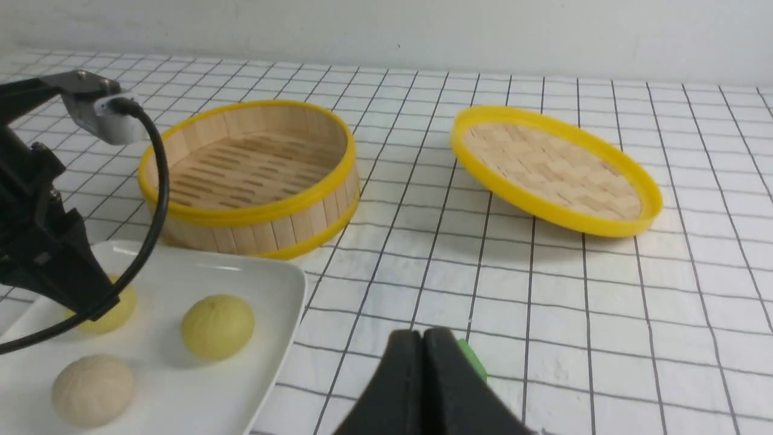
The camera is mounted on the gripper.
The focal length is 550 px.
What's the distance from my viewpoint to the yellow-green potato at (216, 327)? 421 mm.
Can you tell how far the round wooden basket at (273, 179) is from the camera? 603 mm.
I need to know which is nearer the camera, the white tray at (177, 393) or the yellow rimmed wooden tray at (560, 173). The white tray.
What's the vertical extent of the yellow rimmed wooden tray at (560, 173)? 86 mm.
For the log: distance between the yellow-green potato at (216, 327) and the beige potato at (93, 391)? 89 mm.
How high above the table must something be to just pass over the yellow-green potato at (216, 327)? 48 mm.
